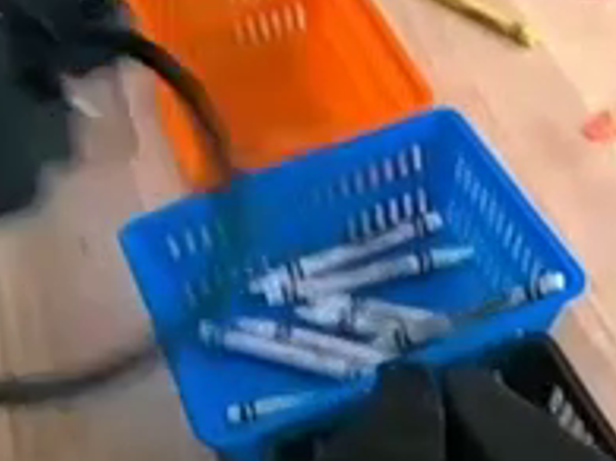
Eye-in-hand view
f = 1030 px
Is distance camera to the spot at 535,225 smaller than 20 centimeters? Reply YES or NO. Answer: NO
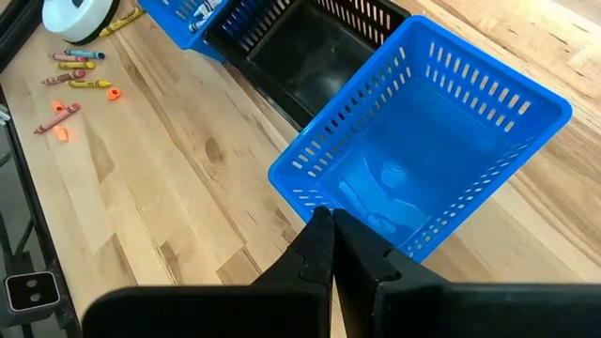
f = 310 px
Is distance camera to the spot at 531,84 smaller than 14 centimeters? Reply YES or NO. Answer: NO
